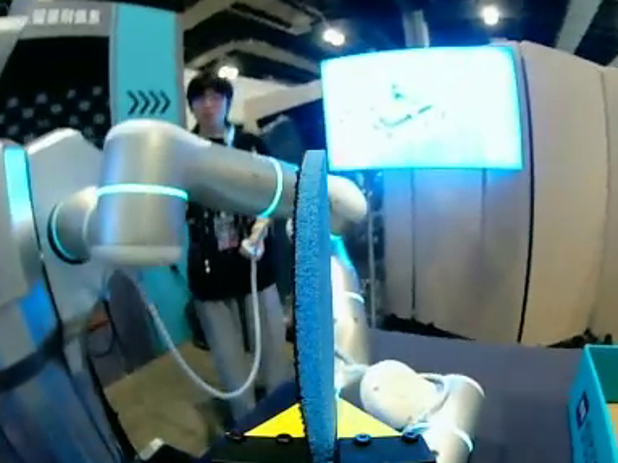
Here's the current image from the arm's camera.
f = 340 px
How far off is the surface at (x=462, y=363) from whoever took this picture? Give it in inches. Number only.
27.8
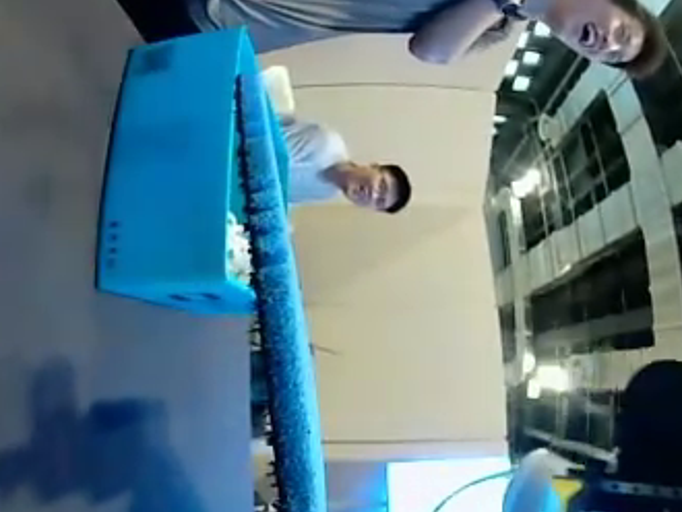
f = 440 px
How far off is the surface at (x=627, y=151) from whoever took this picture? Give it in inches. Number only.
167.6
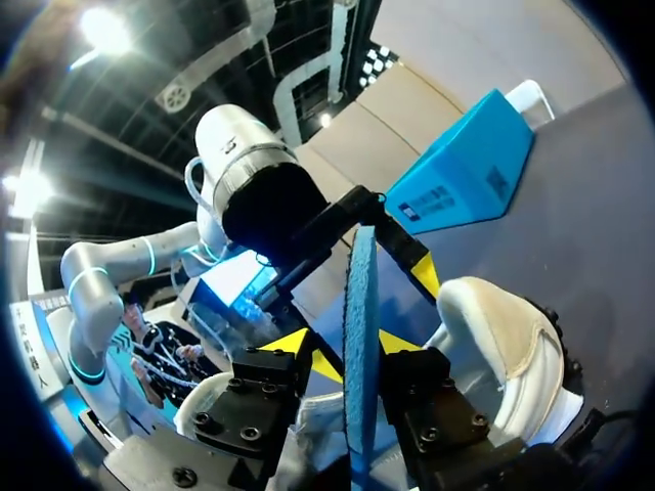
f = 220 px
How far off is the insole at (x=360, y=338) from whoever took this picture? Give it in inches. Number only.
2.5
